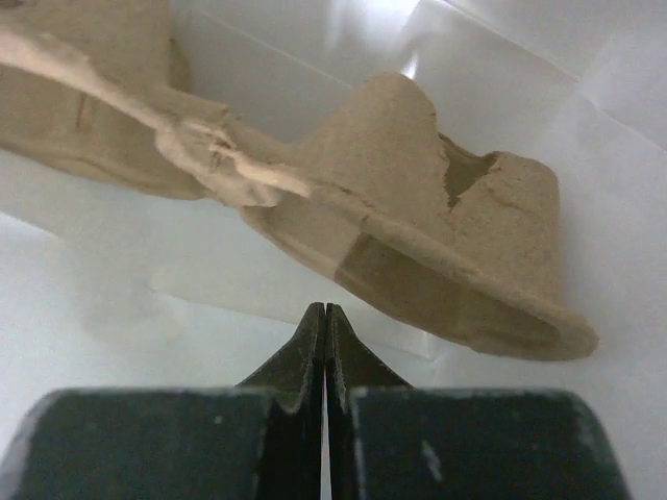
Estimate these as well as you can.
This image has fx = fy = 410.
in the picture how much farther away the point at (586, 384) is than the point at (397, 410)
around 0.224 m
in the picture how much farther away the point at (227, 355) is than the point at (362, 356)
around 0.183 m
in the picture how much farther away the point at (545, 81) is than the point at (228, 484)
around 0.116 m
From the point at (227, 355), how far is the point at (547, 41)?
around 0.245 m
